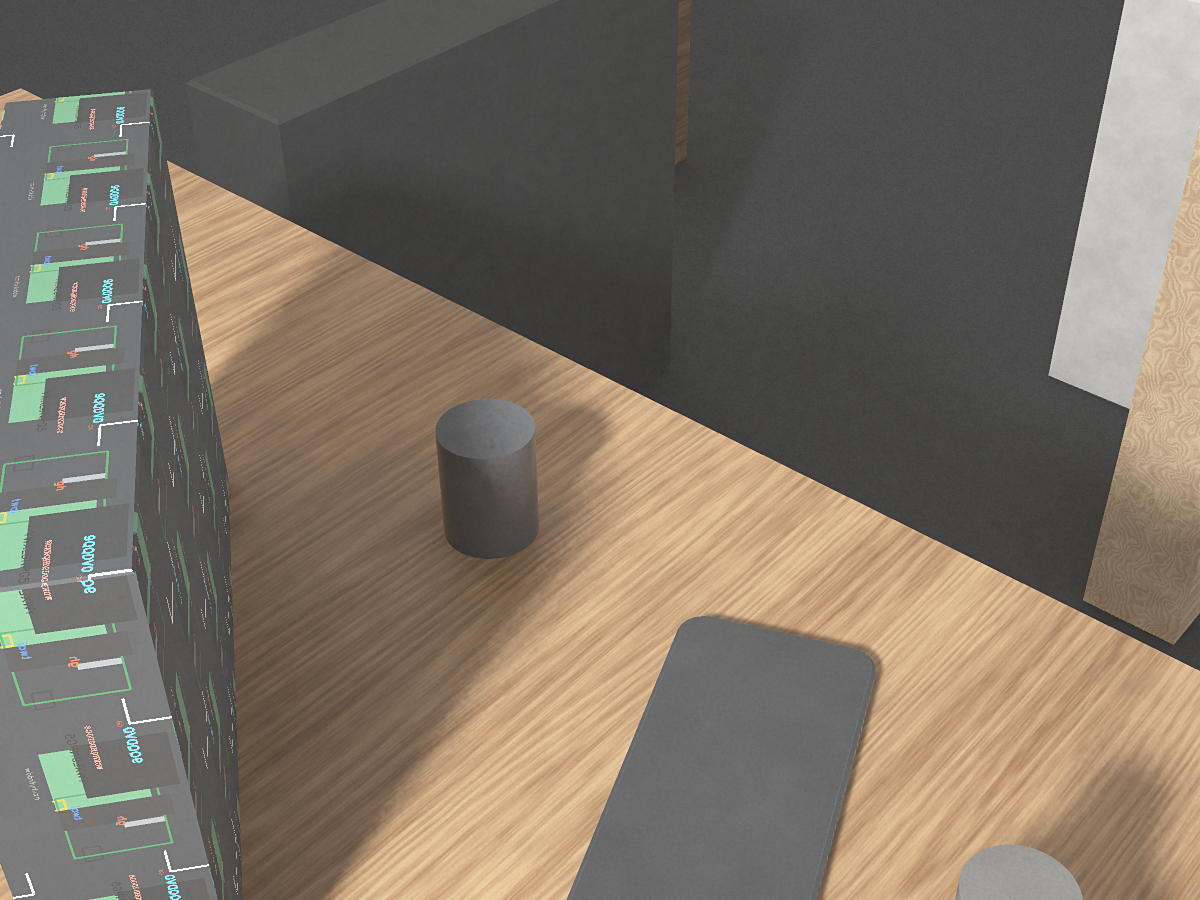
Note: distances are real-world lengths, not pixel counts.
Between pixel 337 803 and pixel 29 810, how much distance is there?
0.153 metres

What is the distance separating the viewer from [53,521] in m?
0.391

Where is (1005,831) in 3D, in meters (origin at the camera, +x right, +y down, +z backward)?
(0.139, 0.131, -0.543)

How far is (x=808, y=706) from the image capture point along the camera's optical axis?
0.579 m

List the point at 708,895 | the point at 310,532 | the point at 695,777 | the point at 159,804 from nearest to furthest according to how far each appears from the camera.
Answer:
the point at 159,804 < the point at 708,895 < the point at 695,777 < the point at 310,532

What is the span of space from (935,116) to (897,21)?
45.6 cm

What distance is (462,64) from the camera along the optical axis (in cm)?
177.7

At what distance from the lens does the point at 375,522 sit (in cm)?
67.5

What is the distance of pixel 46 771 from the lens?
16.12 inches

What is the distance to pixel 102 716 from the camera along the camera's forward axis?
0.402 meters

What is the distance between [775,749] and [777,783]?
15 millimetres

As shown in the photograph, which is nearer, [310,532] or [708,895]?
[708,895]

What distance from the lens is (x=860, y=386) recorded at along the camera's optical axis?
7.696ft

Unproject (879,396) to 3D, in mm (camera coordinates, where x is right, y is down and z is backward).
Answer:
(410, -79, -2326)

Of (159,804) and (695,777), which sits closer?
(159,804)

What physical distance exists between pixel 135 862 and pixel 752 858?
0.200m

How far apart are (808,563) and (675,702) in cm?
10.3

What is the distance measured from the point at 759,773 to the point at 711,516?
14.9 centimetres

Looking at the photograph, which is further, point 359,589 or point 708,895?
point 359,589

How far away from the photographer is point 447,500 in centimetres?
64.7

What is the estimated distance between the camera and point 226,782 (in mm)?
520

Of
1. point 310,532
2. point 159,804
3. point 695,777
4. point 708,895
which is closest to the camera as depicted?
point 159,804

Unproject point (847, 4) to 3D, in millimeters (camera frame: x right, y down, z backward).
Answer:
(544, -979, -3483)
